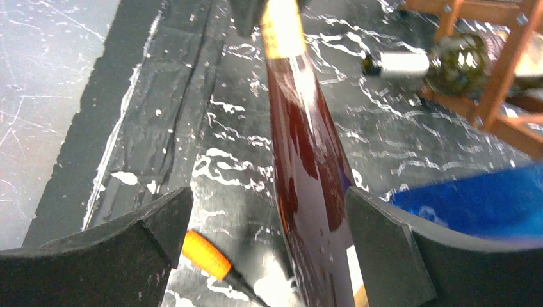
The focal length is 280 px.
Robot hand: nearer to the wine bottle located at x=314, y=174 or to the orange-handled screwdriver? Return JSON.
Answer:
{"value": "wine bottle"}
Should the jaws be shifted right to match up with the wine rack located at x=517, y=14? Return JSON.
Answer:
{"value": true}
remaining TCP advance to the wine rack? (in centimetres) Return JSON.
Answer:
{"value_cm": 19.4}
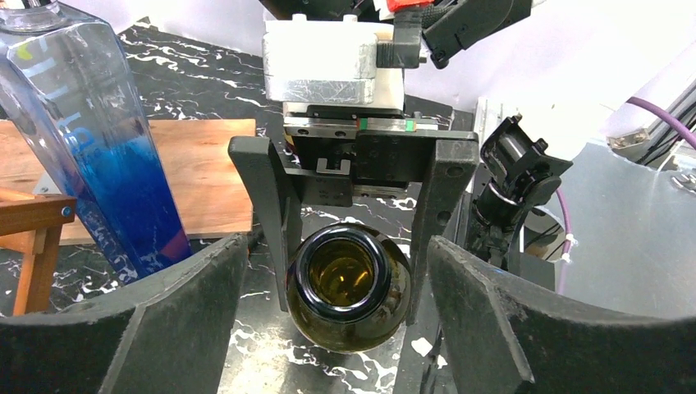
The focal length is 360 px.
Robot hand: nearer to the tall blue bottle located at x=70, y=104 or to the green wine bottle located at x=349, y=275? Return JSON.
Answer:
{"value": "green wine bottle"}
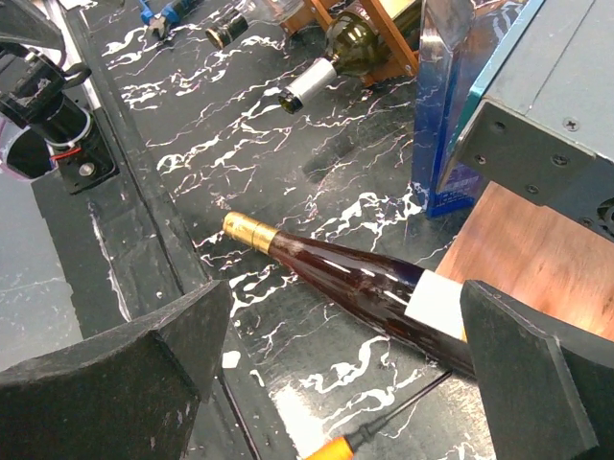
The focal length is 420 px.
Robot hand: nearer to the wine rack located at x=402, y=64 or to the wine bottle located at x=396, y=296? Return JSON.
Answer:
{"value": "wine bottle"}
